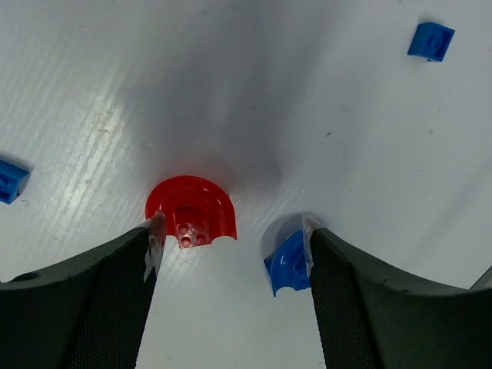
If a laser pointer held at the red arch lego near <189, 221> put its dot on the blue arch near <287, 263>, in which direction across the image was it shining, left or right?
right
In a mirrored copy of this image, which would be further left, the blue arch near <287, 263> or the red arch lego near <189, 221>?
the blue arch
